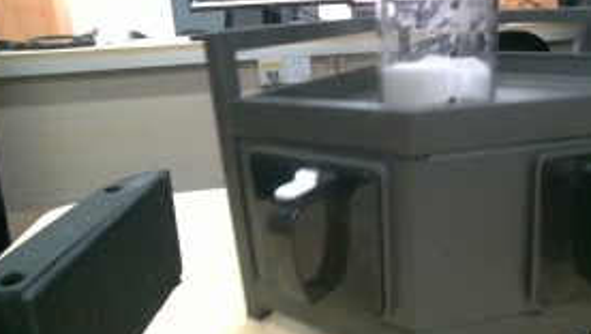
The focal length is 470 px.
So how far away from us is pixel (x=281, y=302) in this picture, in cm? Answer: 22.7 cm
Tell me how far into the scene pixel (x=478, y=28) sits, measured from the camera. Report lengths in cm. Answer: 17.5 cm
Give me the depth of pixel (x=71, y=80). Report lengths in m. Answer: 1.498 m
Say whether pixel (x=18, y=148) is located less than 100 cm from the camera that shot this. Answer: no
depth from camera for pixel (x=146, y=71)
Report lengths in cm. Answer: 154.0 cm
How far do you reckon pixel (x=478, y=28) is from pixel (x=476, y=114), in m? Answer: 0.045 m
